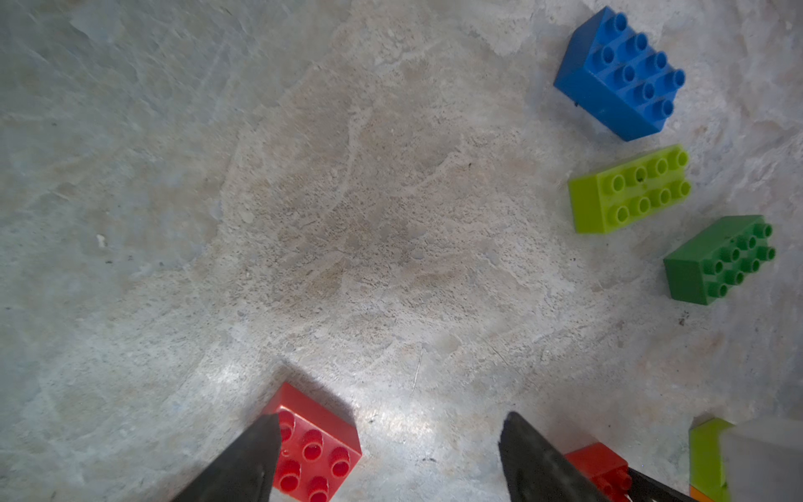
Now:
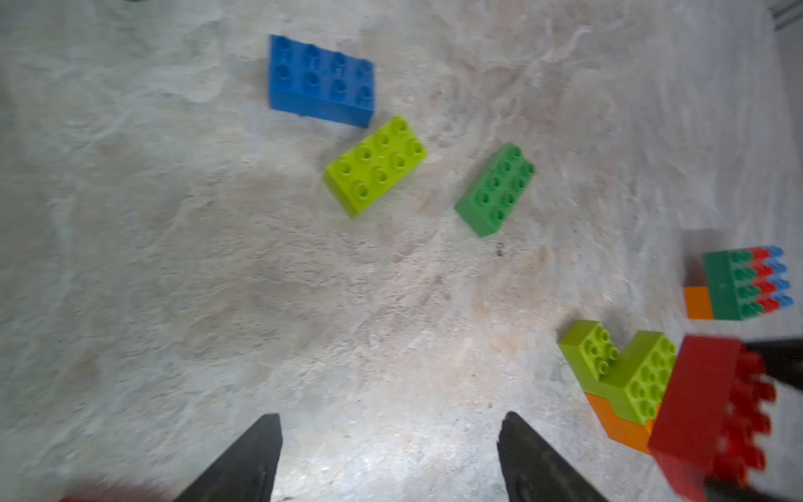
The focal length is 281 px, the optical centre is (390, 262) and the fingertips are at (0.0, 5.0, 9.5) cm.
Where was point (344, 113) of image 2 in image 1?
[626, 120]
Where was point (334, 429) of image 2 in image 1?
[486, 420]
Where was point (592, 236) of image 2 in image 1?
[769, 342]
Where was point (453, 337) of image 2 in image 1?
[608, 384]
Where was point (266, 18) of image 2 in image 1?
out of view
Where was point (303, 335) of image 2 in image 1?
[495, 326]
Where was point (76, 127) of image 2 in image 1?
[393, 40]
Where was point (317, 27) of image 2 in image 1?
[627, 8]
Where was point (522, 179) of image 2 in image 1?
[758, 262]
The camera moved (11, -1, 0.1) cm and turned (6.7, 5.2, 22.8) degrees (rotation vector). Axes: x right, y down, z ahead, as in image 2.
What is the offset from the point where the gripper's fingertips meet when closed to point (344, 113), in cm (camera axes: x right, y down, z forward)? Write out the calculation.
Same point in image 1: (626, 120)
Lens distortion: small
Corrected for the turn = (626, 120) rotated by (-6.7, -5.2, -22.8) degrees = (516, 100)
Disparity in x = 516 − 344 = 172 px
Pixels from centre = 516 − 390 = 126 px
Depth = (focal length × move right − pixels from centre × move ahead) / disparity = (281 × 11 − 126 × 0.1) / 172 = (3091 − 12.6) / 172 = 3078.4 / 172 = 17.9 cm
Right of the camera ≈ -2.9 cm
Down from the camera ≈ -8.9 cm
Offset = (right, down, depth) − fingertips = (-2.9, -8.9, 17.9) − (0.0, 5.0, 9.5) = (-2.9, -13.9, 8.4) cm
If I closed now, would that point be between the fingertips? no
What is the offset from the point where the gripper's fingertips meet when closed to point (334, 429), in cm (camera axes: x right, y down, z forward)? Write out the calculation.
Same point in image 1: (486, 420)
Lens distortion: small
Corrected for the turn = (486, 420) rotated by (-6.7, -5.2, -22.8) degrees = (525, 411)
Disparity in x = 525 − 334 = 191 px
Pixels from centre = 525 − 390 = 135 px
Depth = (focal length × move right − pixels from centre × move ahead) / disparity = (281 × 11 − 135 × 0.1) / 191 = (3091 − 13.5) / 191 = 3077.5 / 191 = 16.1 cm
Right of the camera ≈ -3.2 cm
Down from the camera ≈ 9.0 cm
Offset = (right, down, depth) − fingertips = (-3.2, 9.0, 16.1) − (0.0, 5.0, 9.5) = (-3.2, 4.0, 6.6) cm
If I closed now, would that point be between the fingertips? no
